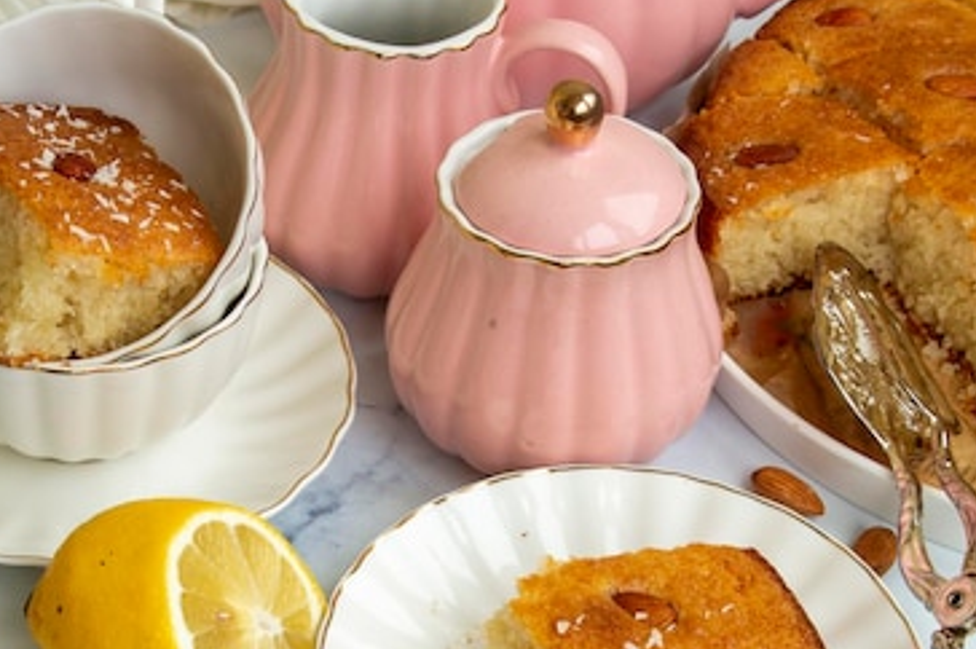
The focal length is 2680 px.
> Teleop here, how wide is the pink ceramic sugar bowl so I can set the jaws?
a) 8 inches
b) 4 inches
b
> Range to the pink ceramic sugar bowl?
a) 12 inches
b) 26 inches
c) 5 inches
b
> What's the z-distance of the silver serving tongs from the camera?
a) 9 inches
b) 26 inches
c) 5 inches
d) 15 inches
b
